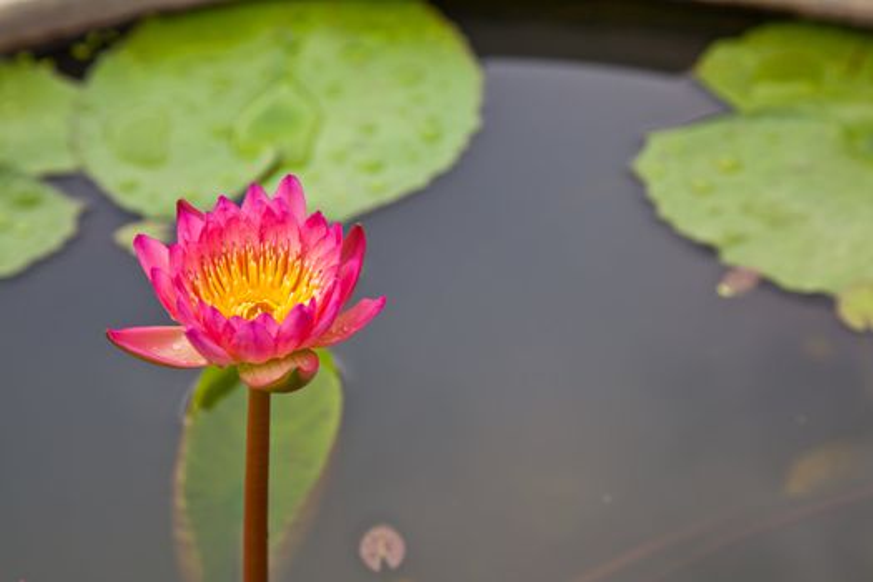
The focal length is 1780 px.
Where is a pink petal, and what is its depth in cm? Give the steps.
Pixel: (158, 346)
Edges: (107, 333), (208, 361)
Apparent size = sqrt((208 - 107)**2 + (361 - 333)**2) = 105 px
Physical size ~ 4.0 cm
Depth = focal length * physical size / apparent size = 1780 * 4.0 / 105 = 67.8 cm
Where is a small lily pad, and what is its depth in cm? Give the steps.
Pixel: (143, 228)
Edges: (113, 236), (172, 226)
Apparent size = sqrt((172 - 113)**2 + (236 - 226)**2) = 60 px
Physical size ~ 3.1 cm
Depth = focal length * physical size / apparent size = 1780 * 3.1 / 60 = 92.0 cm
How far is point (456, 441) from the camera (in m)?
0.849
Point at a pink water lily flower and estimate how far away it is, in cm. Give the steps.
Pixel: (253, 290)
Edges: (107, 333), (360, 266)
Apparent size = sqrt((360 - 107)**2 + (333 - 266)**2) = 262 px
Physical size ~ 10.0 cm
Depth = focal length * physical size / apparent size = 1780 * 10.0 / 262 = 67.9 cm
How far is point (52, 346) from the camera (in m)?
0.890
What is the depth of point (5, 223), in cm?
93.7
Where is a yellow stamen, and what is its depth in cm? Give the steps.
Pixel: (255, 281)
Edges: (193, 283), (320, 281)
Apparent size = sqrt((320 - 193)**2 + (283 - 281)**2) = 127 px
Physical size ~ 4.8 cm
Depth = focal length * physical size / apparent size = 1780 * 4.8 / 127 = 67.3 cm
